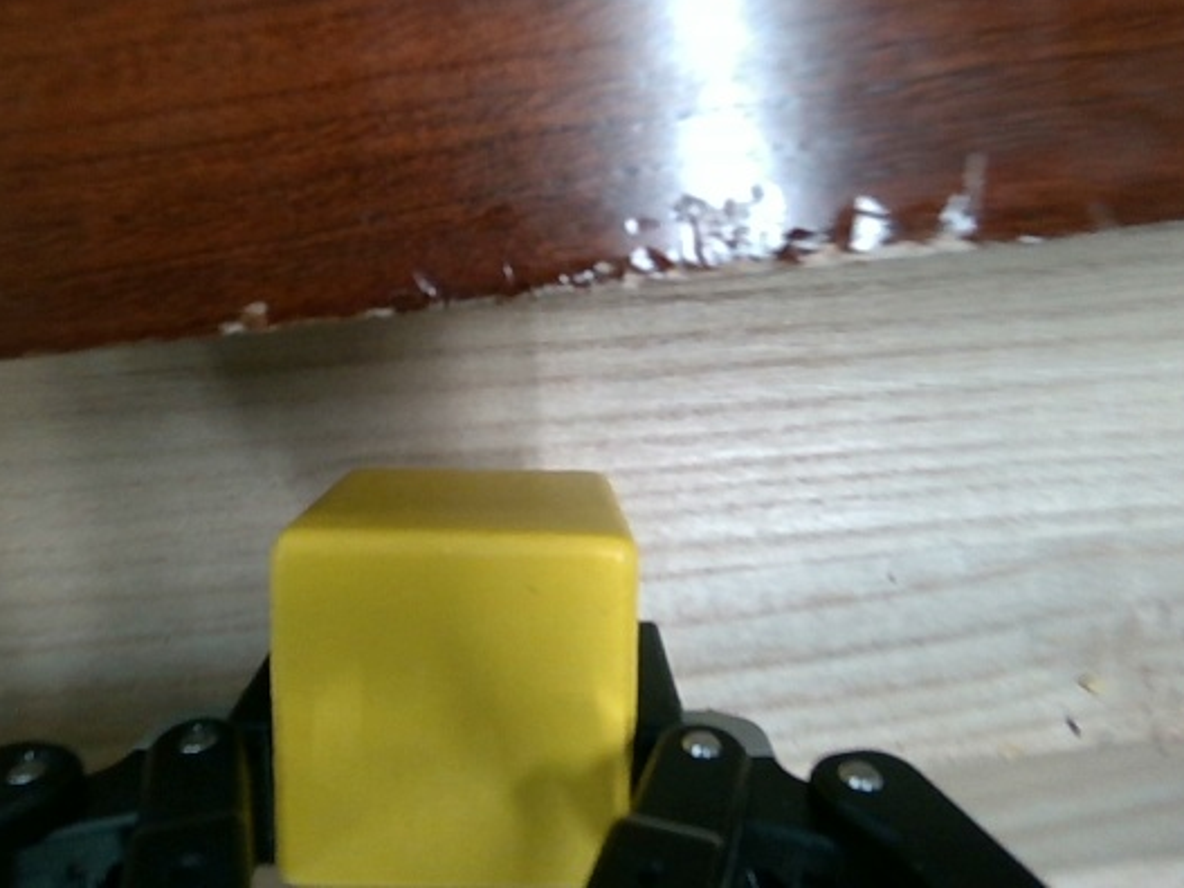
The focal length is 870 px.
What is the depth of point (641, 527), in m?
0.203
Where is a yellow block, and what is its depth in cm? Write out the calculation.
Pixel: (452, 608)
Edge pixels: (272, 678), (634, 678)
Apparent size = 634 - 272 = 362 px
Physical size ≈ 4.8 cm
Distance = focal length · physical size / apparent size = 870 · 4.8 / 362 = 11.5 cm
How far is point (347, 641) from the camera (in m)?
0.114
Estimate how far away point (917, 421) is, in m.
0.206
